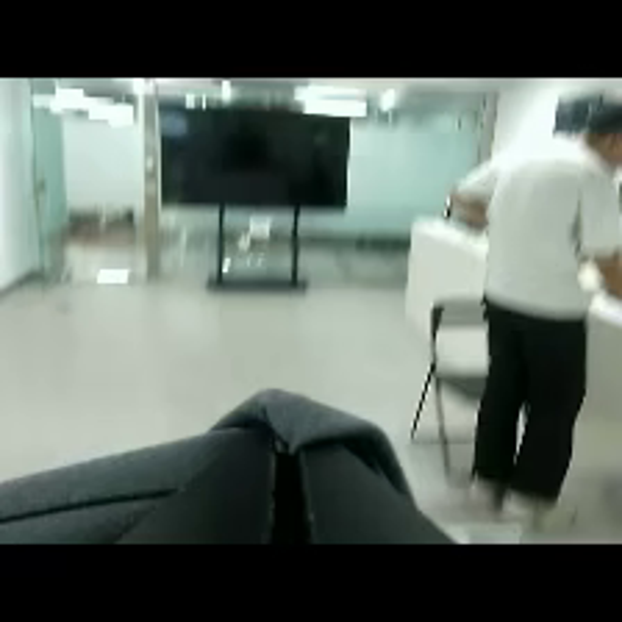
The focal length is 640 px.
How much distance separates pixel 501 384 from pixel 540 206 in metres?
0.386

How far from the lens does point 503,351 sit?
4.398 ft

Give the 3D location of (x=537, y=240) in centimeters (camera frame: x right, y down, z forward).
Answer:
(50.6, -20.0, 121.1)

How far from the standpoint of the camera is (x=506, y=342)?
132.9cm

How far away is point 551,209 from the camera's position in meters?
1.184

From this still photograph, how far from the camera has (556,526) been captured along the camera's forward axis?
1.372 m

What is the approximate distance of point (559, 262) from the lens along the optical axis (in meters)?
1.204

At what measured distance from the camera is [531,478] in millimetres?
1340

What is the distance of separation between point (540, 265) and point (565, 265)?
4.3 centimetres

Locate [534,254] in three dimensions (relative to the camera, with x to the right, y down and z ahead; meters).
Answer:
(0.505, -0.175, 1.222)

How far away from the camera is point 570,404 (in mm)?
1276

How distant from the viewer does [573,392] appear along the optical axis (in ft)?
4.169

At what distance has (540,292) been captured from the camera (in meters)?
1.232

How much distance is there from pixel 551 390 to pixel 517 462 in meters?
0.190

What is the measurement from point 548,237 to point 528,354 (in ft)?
0.769

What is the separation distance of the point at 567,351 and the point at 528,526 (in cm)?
39.8

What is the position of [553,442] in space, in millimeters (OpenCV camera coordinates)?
(578, 199, 1302)
